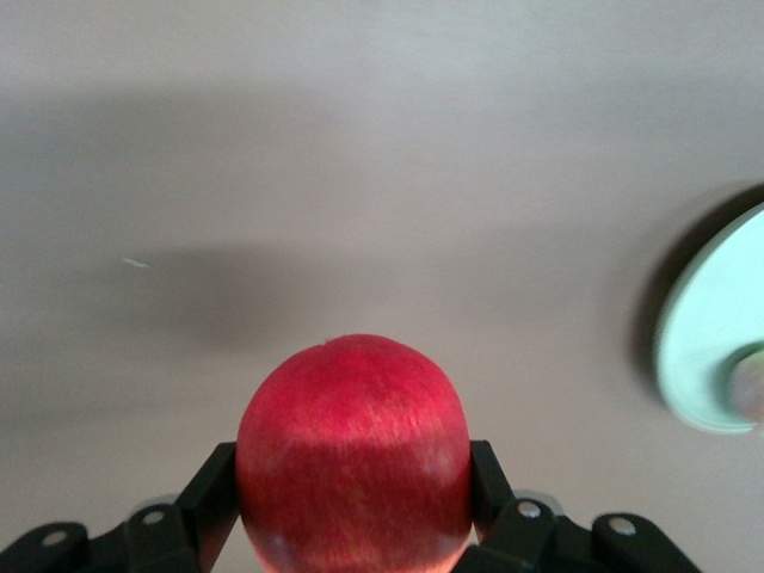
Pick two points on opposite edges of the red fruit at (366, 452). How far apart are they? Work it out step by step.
True span ≈ 6.7 cm
Edges: (236, 455), (469, 451)
Apparent span = √((469 − 236)² + (455 − 451)²) = 233 px
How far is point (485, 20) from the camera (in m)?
0.258
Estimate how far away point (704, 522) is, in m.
0.491
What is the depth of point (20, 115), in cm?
24.3
